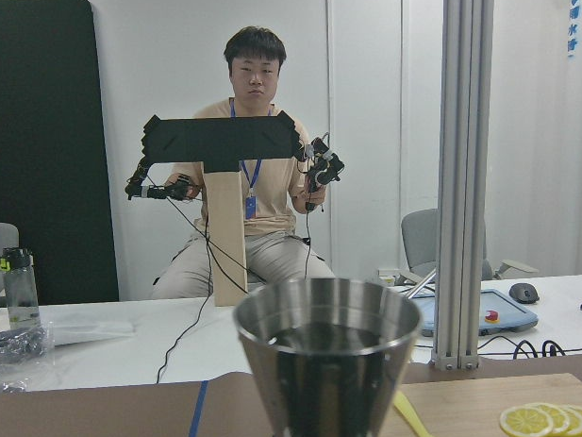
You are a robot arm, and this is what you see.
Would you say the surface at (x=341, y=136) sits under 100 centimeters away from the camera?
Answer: Nope
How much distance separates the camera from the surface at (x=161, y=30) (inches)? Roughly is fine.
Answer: 93 inches
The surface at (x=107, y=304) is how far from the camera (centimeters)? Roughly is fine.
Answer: 126 centimeters
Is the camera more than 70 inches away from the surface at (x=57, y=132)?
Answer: Yep
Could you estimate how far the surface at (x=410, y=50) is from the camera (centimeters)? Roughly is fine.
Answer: 251 centimeters
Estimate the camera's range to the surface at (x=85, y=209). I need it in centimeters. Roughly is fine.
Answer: 235 centimeters
